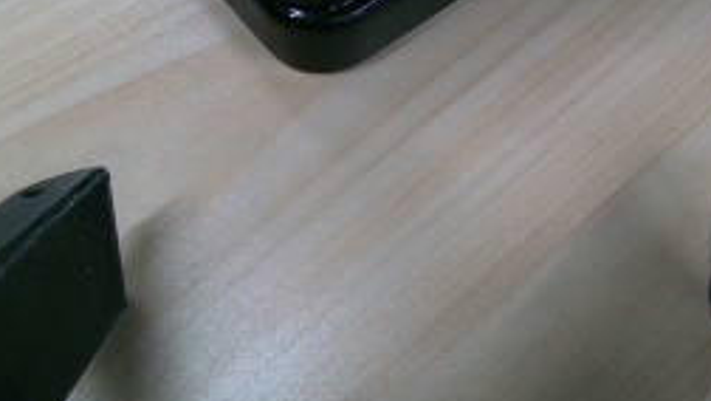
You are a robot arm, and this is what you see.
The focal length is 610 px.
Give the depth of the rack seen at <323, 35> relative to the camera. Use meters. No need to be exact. 0.10 m
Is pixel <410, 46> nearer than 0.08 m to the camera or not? no
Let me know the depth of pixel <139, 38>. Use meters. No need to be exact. 0.12 m
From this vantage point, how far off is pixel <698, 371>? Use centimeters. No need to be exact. 9 cm
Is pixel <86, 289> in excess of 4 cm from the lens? yes
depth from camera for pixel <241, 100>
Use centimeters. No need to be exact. 11 cm
